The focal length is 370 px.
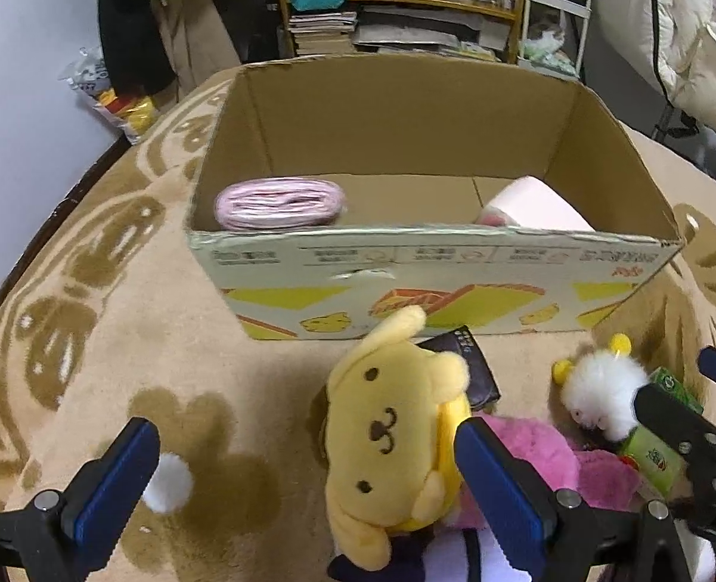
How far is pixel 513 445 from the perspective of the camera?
15.2 centimetres

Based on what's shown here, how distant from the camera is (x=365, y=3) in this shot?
843 mm

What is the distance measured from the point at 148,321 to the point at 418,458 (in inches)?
7.77

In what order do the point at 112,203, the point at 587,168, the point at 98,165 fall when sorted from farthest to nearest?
the point at 98,165, the point at 112,203, the point at 587,168

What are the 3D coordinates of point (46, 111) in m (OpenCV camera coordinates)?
(-0.867, -0.555, 0.682)

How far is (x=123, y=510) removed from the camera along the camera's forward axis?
0.065 metres

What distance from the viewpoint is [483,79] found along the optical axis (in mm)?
208

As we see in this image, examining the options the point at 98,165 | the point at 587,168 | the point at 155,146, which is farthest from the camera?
the point at 98,165

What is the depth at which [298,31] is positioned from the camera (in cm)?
87.8

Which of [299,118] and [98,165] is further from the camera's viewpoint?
[98,165]

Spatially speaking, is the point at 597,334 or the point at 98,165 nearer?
the point at 597,334

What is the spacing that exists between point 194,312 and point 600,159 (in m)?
0.299

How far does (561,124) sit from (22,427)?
48.5 centimetres

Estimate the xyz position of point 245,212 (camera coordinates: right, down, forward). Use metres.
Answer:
(-0.038, -0.027, 0.120)

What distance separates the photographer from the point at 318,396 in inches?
8.02

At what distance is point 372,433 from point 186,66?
1.153 meters

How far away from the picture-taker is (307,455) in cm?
18.4

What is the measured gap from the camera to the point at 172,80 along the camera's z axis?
2.815 feet

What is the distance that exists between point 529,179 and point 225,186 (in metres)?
0.187

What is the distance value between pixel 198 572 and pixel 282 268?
0.164m

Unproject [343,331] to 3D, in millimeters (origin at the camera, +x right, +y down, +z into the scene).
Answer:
(-8, 23, 209)

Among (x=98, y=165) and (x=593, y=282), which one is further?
(x=98, y=165)

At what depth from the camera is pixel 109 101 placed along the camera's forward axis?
78.7 centimetres
